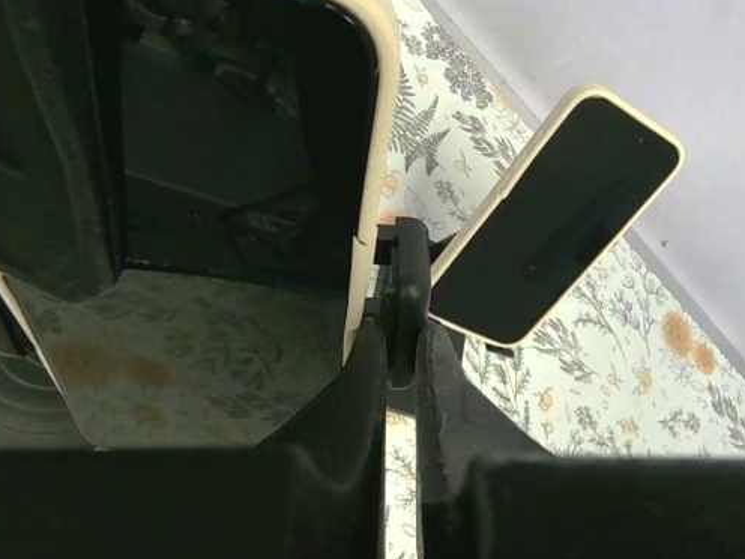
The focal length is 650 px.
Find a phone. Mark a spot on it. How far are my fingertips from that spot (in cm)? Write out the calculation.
Where the fingertips would meet: pixel (406, 340), depth: about 14.9 cm
Phone: pixel (597, 166), depth: about 32.2 cm
Ahead = object depth - fingertip depth = 32.2 - 14.9 = 17.3 cm
Right of the fingertips: about 9.3 cm
Down from the fingertips: about -6.5 cm
Distance = sqrt(ahead^2 + right^2 + down^2) = sqrt(17.3^2 + 9.3^2 + (-6.5)^2) = 20.7 cm
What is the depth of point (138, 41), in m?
0.097
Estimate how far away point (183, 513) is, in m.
0.033
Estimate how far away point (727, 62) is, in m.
0.462
